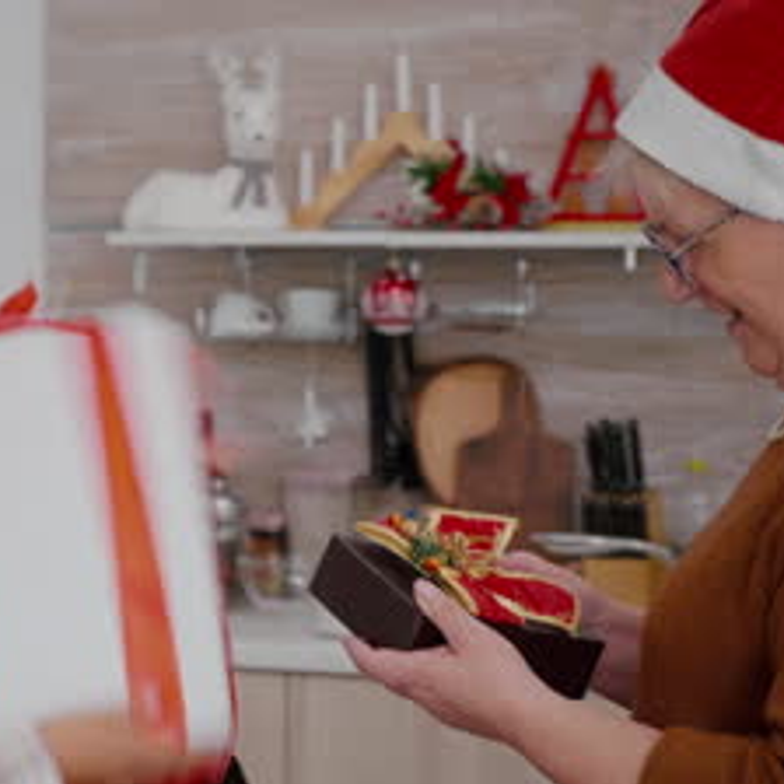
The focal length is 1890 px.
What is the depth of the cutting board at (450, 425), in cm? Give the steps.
Opposite edges: (507, 360), (426, 491)
True size ≈ 29.0 cm
Size in pixels = √((507 − 426)² + (491 − 360)²) = 154 px
Distance = focal length × true size / size in pixels = 1890 × 29.0 / 154 = 355.9 cm
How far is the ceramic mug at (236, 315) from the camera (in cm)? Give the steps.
Opposite edges: (204, 315), (275, 315)
True size ≈ 13.6 cm
Size in pixels = 275 − 204 = 71 px
Distance = focal length × true size / size in pixels = 1890 × 13.6 / 71 = 362.0 cm
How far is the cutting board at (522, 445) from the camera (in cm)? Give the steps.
Opposite edges: (524, 369), (524, 541)
True size ≈ 32.2 cm
Size in pixels = 541 − 369 = 172 px
Distance = focal length × true size / size in pixels = 1890 × 32.2 / 172 = 353.8 cm
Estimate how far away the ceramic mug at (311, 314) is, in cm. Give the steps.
Opposite edges: (280, 313), (342, 313)
True size ≈ 11.7 cm
Size in pixels = 342 − 280 = 62 px
Distance = focal length × true size / size in pixels = 1890 × 11.7 / 62 = 356.7 cm
